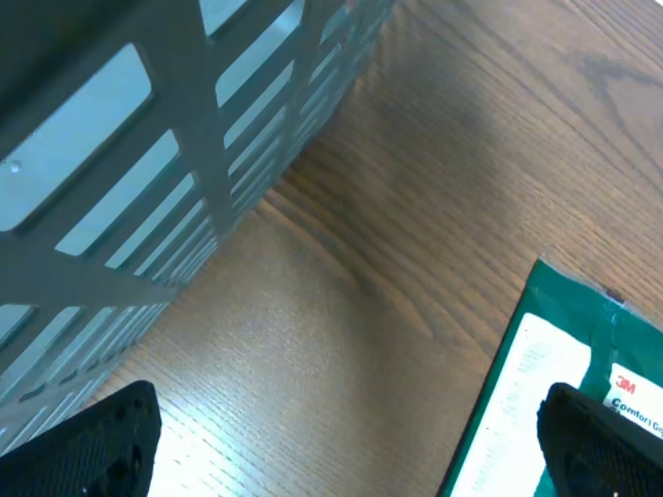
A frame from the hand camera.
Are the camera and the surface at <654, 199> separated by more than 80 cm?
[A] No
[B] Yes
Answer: A
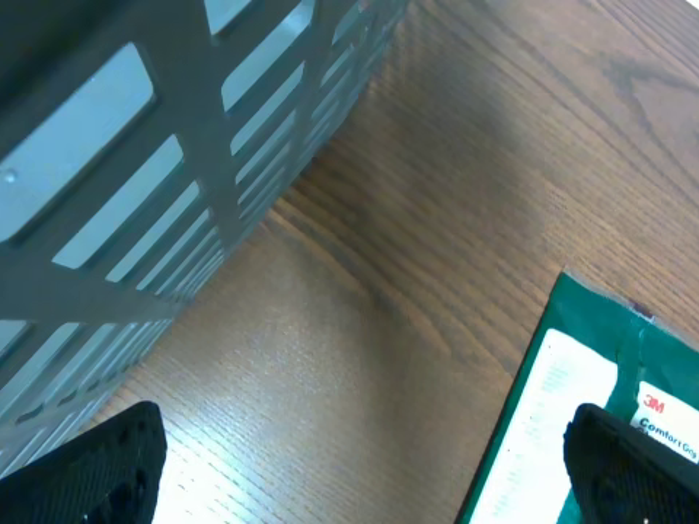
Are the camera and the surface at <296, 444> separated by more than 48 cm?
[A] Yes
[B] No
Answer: B
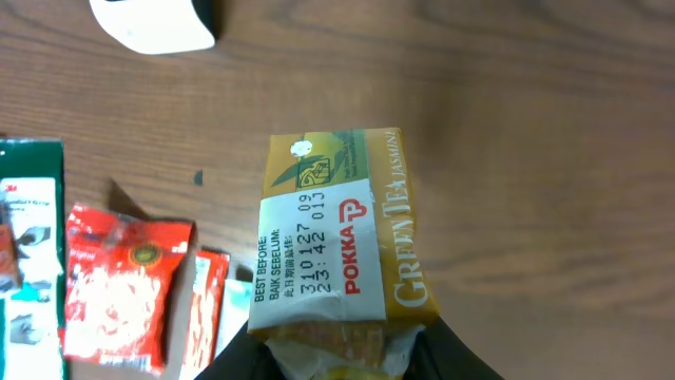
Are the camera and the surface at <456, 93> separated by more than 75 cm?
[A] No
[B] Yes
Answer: A
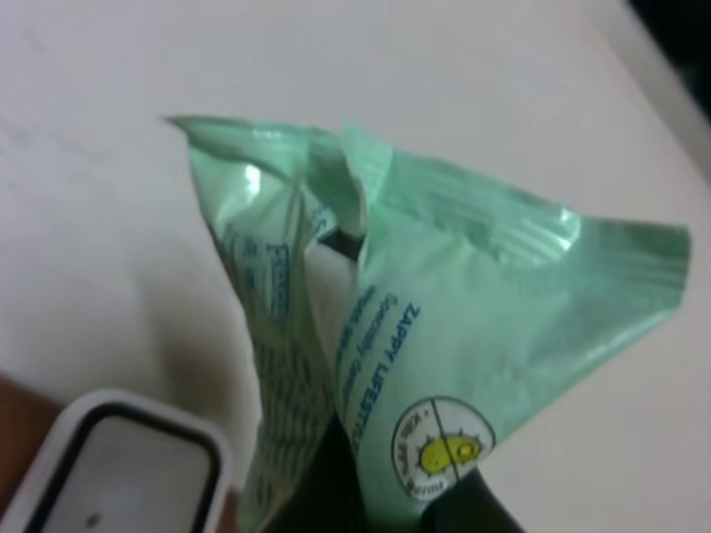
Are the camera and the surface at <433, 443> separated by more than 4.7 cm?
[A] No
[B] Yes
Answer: B
